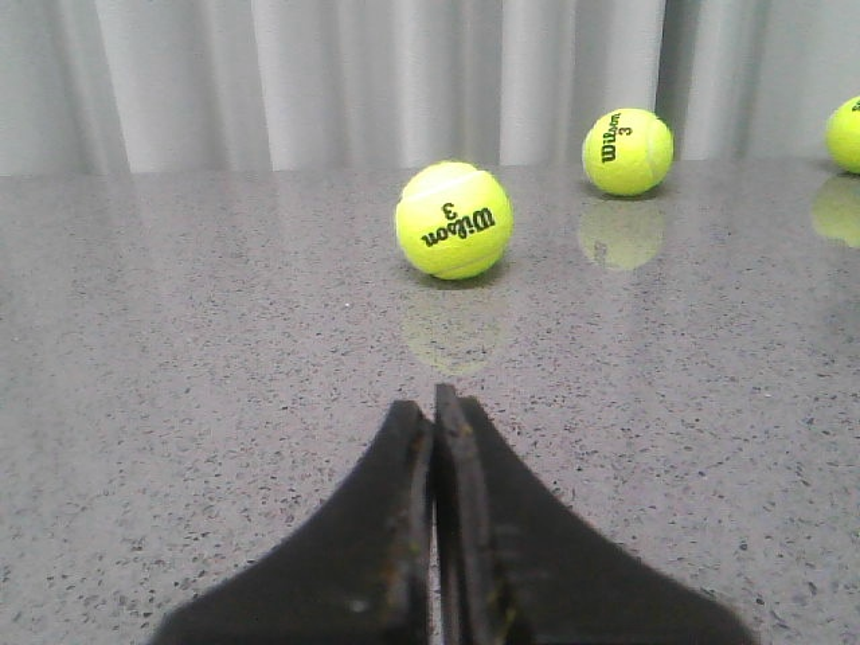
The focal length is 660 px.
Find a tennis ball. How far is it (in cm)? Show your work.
Position in the image: (454, 214)
Edge pixels: (430, 274), (475, 168)
Apparent size = sqrt((475 - 430)**2 + (274 - 168)**2) = 115 px
Real size ~ 6.4 cm
Depth = focal length * real size / apparent size = 660 * 6.4 / 115 = 36.7 cm
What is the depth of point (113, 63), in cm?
60.2
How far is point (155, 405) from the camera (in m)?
0.28
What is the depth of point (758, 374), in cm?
28.0
